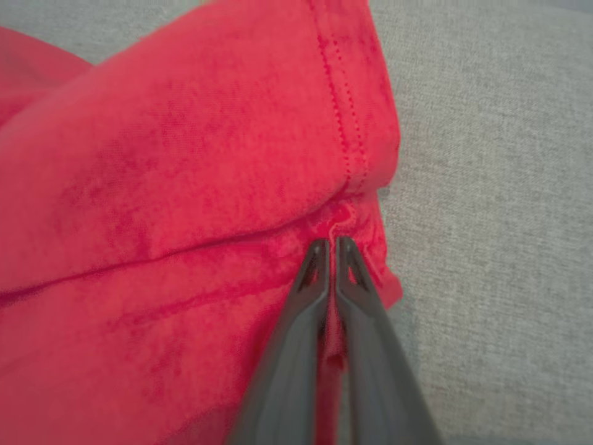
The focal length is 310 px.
In this photo, of the spot at pixel (x=403, y=112) and the spot at pixel (x=558, y=311), the more distant one is the spot at pixel (x=403, y=112).
The spot at pixel (x=482, y=262) lies at roughly 10.3 centimeters from the camera.
The estimated depth of the spot at pixel (x=488, y=202) from the camera is 11.0 centimeters.
The range from the camera to the spot at pixel (x=490, y=65) is 13.4 centimeters.
The spot at pixel (x=569, y=41) has a depth from the camera of 13.9 centimeters.
